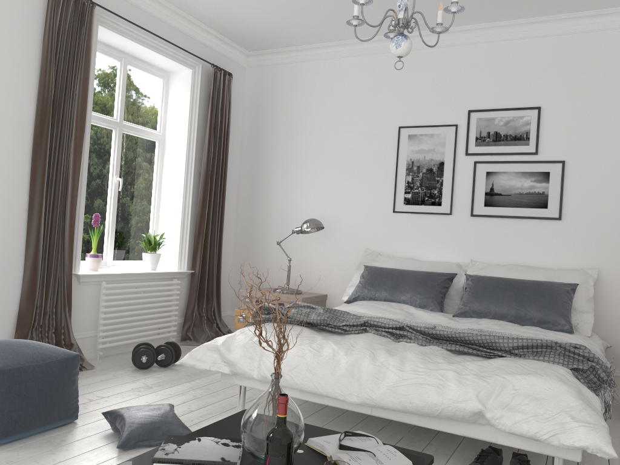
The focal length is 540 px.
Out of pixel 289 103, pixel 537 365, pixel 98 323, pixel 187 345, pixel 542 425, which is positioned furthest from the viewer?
pixel 289 103

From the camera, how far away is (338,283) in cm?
526

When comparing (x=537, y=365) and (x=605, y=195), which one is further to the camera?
(x=605, y=195)

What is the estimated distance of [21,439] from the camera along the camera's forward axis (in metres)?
2.58

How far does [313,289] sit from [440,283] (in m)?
1.50

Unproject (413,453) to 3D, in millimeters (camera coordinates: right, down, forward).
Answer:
(369, 792, 1922)

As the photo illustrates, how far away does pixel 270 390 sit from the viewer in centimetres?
177

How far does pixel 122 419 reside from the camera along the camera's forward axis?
2.64m

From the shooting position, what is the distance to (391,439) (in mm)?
2929

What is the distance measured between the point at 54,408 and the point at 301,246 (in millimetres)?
3136

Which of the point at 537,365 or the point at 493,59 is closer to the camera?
the point at 537,365

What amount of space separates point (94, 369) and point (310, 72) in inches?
136

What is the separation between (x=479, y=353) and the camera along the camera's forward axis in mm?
2803

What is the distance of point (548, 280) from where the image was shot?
13.5 ft

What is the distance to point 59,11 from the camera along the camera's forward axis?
3.73 metres

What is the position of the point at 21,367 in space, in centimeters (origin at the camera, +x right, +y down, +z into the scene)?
(-137, 64, 255)

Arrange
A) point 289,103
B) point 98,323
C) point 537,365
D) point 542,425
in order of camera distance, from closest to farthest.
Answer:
point 542,425 → point 537,365 → point 98,323 → point 289,103

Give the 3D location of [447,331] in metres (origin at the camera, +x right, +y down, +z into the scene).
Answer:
(0.75, 0.54, 2.92)

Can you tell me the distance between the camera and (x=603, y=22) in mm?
4279

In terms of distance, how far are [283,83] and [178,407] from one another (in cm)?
361

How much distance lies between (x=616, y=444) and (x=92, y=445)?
9.38 ft

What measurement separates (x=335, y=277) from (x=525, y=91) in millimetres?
2384

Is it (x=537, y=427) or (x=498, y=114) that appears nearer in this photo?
(x=537, y=427)
